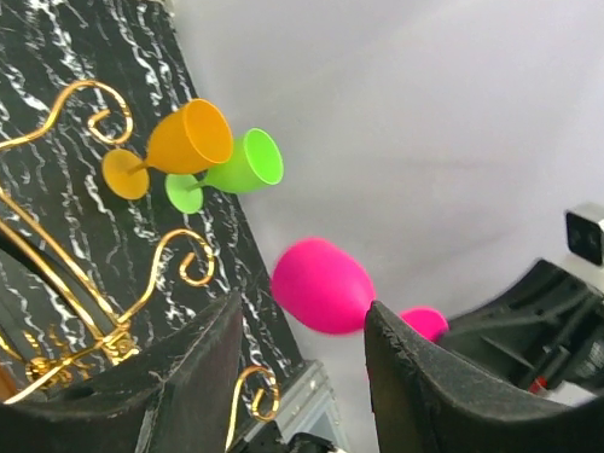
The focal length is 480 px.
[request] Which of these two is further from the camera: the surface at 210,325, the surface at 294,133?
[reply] the surface at 294,133
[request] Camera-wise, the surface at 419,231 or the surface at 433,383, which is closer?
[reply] the surface at 433,383
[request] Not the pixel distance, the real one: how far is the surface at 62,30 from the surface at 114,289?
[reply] ~36.1 cm
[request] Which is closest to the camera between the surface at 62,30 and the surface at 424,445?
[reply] the surface at 424,445
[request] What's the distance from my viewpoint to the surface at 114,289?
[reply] ~60.7 cm
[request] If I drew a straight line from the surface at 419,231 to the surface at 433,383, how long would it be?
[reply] ~71.1 cm
